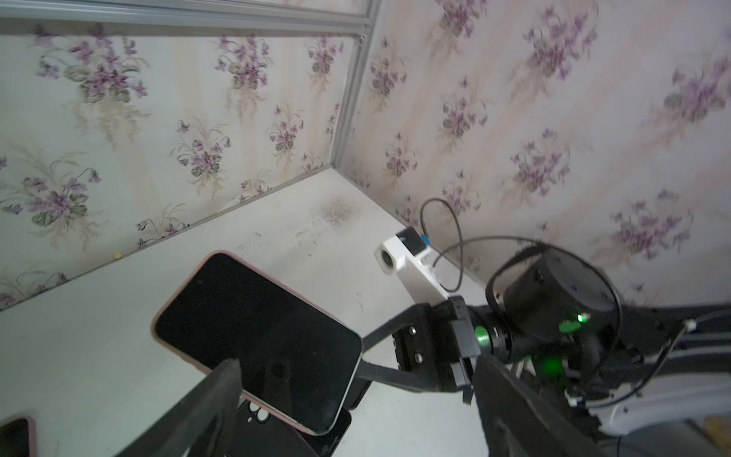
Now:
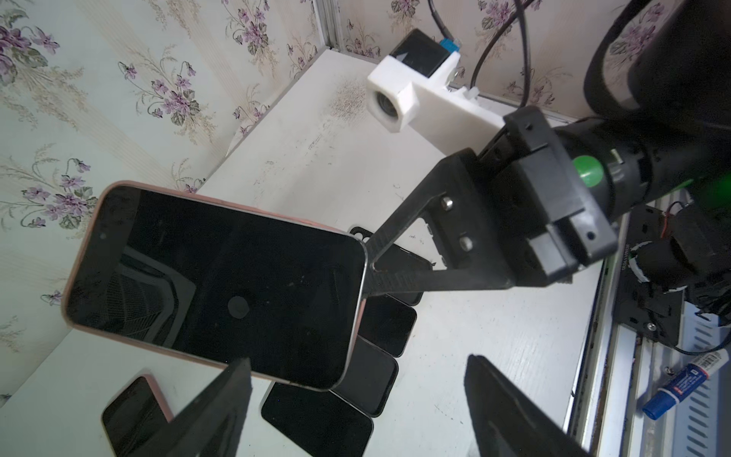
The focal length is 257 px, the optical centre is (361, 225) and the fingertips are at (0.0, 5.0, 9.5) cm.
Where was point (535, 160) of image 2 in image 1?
[458, 324]
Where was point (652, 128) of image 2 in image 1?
[511, 323]
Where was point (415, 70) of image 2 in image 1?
[408, 249]
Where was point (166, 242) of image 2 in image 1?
[241, 301]
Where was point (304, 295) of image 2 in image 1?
[320, 364]
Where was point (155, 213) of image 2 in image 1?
[241, 280]
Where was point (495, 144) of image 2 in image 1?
[442, 306]
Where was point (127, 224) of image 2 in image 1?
[219, 280]
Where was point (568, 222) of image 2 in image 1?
[469, 360]
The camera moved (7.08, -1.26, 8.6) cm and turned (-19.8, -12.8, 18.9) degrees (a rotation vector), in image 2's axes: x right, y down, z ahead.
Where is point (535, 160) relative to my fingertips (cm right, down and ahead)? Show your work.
In image 1: (458, 324)
Lens distortion: small, but non-square pixels can throw off triangulation
Depth by eye ≈ 10.4 cm
Right of the camera = (x - centre x) · depth / focal length = (535 - 361) · 10.4 / 257 = 7.0 cm
Down from the camera = (y - centre y) · depth / focal length = (160 - 225) · 10.4 / 257 = -2.6 cm
From the fingertips = (right, down, depth) - fingertips = (7.0, -2.6, 10.4) - (0.0, 5.0, 9.5) = (7.0, -7.6, 0.9) cm
Between the fingers? no
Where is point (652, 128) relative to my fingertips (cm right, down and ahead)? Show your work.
In image 1: (511, 323)
Lens distortion: small, but non-square pixels can throw off triangulation
Depth by eye ≈ 12.5 cm
Right of the camera ≈ 14.3 cm
Down from the camera ≈ -4.4 cm
From the fingertips = (right, down, depth) - fingertips = (14.3, -4.4, 12.5) - (0.0, 5.0, 9.5) = (14.3, -9.4, 3.0) cm
Between the fingers? no
